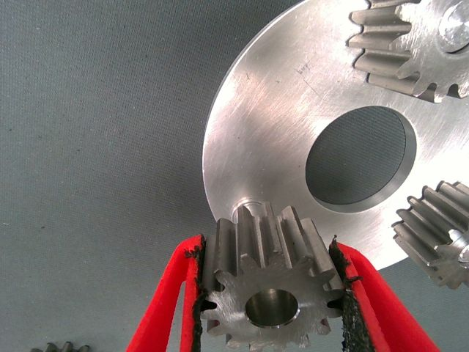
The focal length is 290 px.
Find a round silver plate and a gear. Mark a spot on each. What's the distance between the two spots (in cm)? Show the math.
Round silver plate: at (294, 81), depth ≈ 11.0 cm
Gear: at (432, 232), depth ≈ 12.9 cm
Gap in the image plane ≈ 9.1 cm
Depth gap = 12.9 - 11.0 = 1.9 cm
Total distance = √(gap in the image plane² + depth gap²) = √(9.1² + 1.9²) = 9.3 cm
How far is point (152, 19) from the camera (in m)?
0.102
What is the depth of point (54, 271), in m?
0.145
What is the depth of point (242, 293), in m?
0.077
